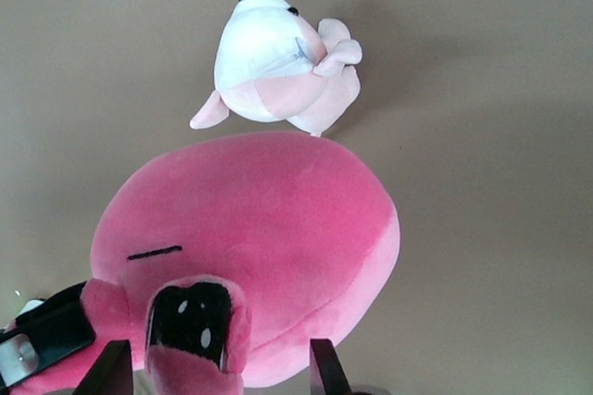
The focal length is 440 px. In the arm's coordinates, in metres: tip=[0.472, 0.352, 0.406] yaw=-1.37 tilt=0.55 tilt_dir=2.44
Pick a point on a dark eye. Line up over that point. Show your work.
Dark eye: pixel (191, 329)
Going straight down, the gripper lands at: (219, 356)
Gap right in the image ≈ -0.010 m
Gap up in the image ≈ 0.010 m
Image right, in the arm's axes = (cos(yaw), sin(yaw)) = (cos(-1.37), sin(-1.37)) = (0.199, -0.980)
Image up, in the arm's axes = (-sin(yaw), cos(yaw)) = (0.980, 0.199)
Move = gap right · image right + gap up · image up = -0.010 · (0.199, -0.980) + 0.010 · (0.980, 0.199) = (0.008, 0.012) m
Goal = tip + move = (0.472, 0.352) + (0.008, 0.012) = (0.480, 0.364) m
Length of the move = √(0.008² + 0.012²) = 0.014 m
Lined up before moving (within 0.02 m)? 0.014 < 0.02, so yes
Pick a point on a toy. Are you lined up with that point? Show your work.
Toy: pixel (281, 216)
Going straight down, the gripper lands at: (219, 356)
Gap right in the image ≈ 0.004 m
Gap up in the image ≈ 0.035 m
Image right, in the arm's axes = (cos(yaw), sin(yaw)) = (cos(-1.37), sin(-1.37)) = (0.199, -0.980)
Image up, in the arm's axes = (-sin(yaw), cos(yaw)) = (0.980, 0.199)
Move = gap right · image right + gap up · image up = 0.004 · (0.199, -0.980) + 0.035 · (0.980, 0.199) = (0.035, 0.003) m
Goal = tip + move = (0.472, 0.352) + (0.035, 0.003) = (0.507, 0.355) m
Length of the move = √(0.035² + 0.003²) = 0.035 m
Lined up (within 0.02 m)? 0.035 ≥ 0.02, so no
